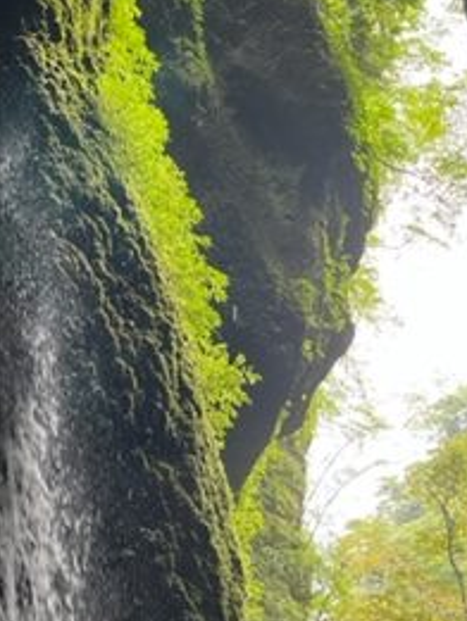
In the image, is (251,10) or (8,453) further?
(251,10)

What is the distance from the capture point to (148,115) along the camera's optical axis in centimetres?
979

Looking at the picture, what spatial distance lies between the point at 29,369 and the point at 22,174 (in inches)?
53.0

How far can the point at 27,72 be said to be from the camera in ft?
23.7

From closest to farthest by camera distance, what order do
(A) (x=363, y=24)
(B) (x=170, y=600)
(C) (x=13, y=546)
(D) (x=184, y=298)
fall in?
1. (C) (x=13, y=546)
2. (B) (x=170, y=600)
3. (D) (x=184, y=298)
4. (A) (x=363, y=24)

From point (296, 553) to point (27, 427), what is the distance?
1442 centimetres

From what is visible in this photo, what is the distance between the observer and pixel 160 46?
14.1 meters

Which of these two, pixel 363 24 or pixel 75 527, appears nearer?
pixel 75 527

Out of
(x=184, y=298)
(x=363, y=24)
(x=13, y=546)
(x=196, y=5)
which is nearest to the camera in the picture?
(x=13, y=546)

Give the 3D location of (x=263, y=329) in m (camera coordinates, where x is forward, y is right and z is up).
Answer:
(14.39, 0.40, -0.24)

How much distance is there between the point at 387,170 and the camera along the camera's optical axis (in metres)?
19.4

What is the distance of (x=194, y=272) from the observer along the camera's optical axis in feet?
33.5

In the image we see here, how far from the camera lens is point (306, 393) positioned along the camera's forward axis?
16.3 m

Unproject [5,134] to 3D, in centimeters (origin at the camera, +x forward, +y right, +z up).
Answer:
(698, -149, 116)

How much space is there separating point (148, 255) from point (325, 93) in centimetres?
885

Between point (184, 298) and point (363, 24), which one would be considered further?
point (363, 24)

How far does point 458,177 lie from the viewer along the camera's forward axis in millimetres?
22120

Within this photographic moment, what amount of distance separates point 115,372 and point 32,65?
2.19 metres

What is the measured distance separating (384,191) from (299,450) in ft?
18.5

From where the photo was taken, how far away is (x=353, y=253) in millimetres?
17307

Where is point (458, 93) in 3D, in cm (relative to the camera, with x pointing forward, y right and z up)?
(2174, 468, 450)

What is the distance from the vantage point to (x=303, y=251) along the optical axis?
50.6 feet

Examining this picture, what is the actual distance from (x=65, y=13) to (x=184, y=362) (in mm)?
2796
